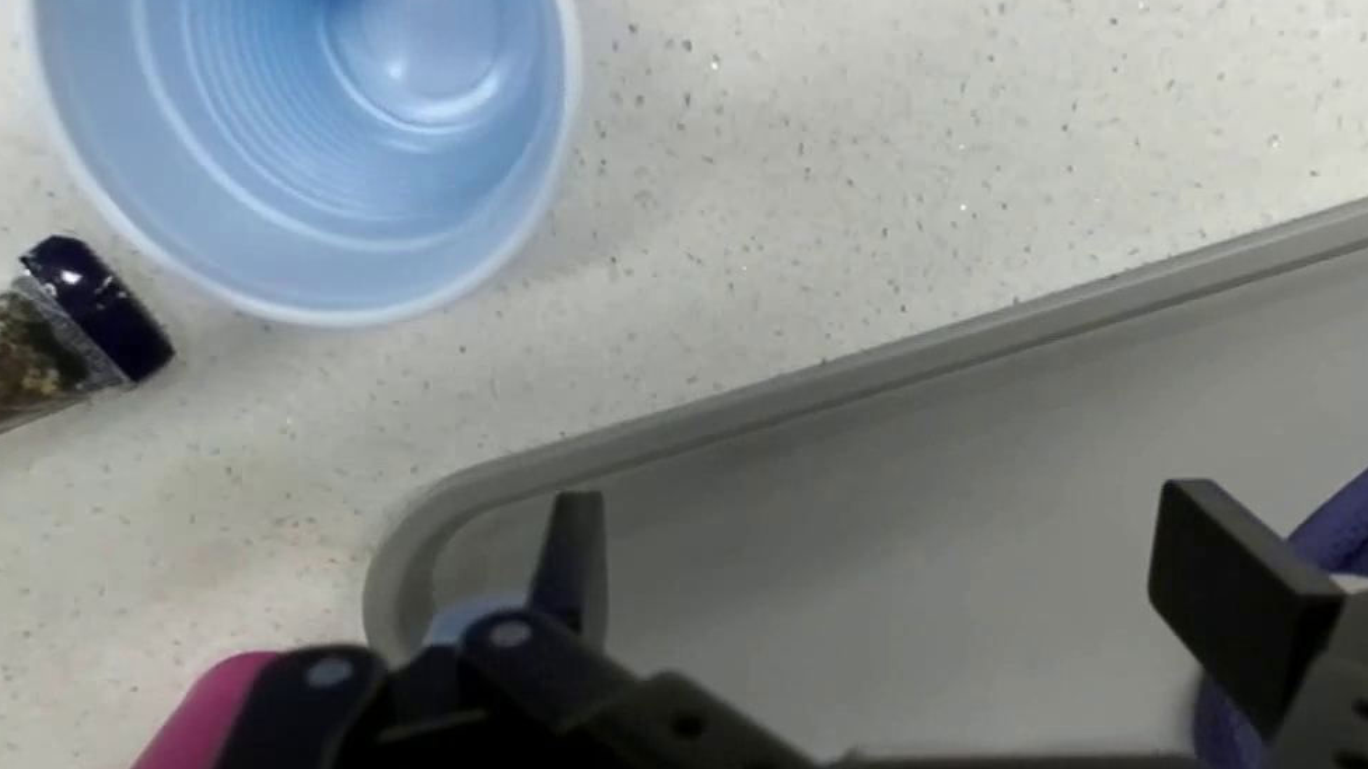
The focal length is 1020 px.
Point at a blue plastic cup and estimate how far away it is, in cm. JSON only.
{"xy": [308, 70], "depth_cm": 26.2}
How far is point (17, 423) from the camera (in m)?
0.310
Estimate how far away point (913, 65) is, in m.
0.294
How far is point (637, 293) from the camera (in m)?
0.316
